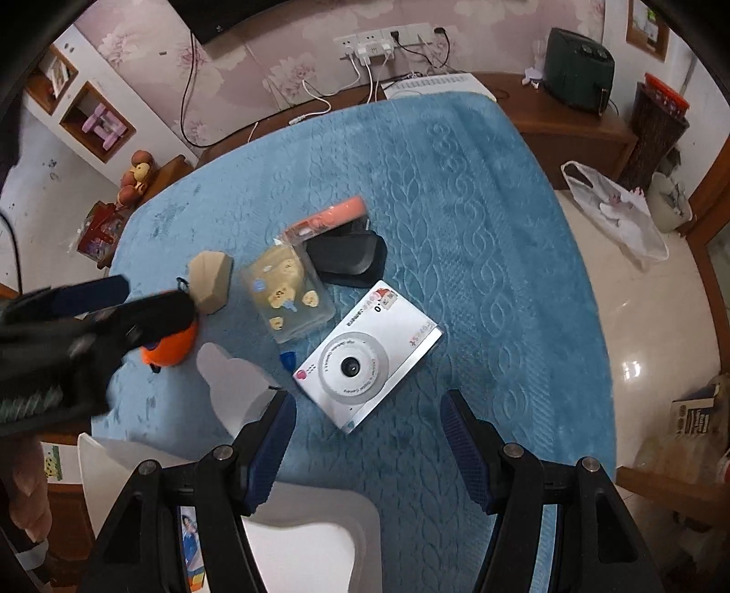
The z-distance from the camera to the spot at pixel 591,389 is 0.144 m.
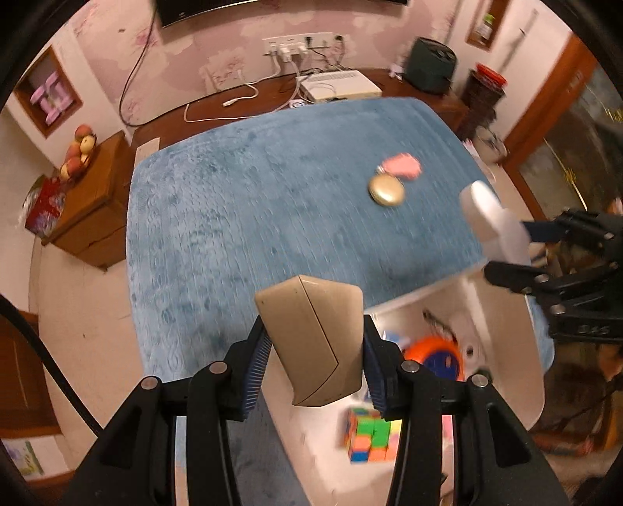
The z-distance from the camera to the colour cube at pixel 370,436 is 0.187 m.
